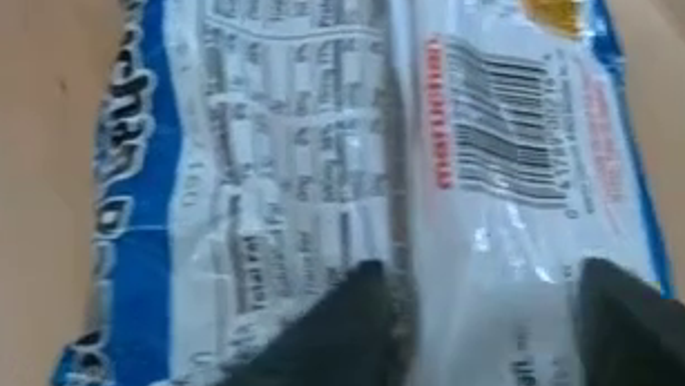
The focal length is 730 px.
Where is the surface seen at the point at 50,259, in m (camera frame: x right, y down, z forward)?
(-0.049, 0.011, 0.128)

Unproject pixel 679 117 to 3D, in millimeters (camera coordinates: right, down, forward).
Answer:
(73, -16, 150)

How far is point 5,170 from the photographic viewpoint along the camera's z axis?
0.449ft

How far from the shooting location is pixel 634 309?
83 mm

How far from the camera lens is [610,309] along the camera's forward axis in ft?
0.285

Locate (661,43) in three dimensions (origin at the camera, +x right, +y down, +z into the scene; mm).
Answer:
(74, -35, 160)

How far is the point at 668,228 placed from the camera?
0.135 metres

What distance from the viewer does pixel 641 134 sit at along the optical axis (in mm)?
146

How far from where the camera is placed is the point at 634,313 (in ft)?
0.269

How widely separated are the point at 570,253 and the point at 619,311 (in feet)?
0.136

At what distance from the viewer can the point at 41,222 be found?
0.431ft

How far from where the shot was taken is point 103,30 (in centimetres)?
15.5

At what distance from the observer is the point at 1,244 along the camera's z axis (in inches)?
5.07
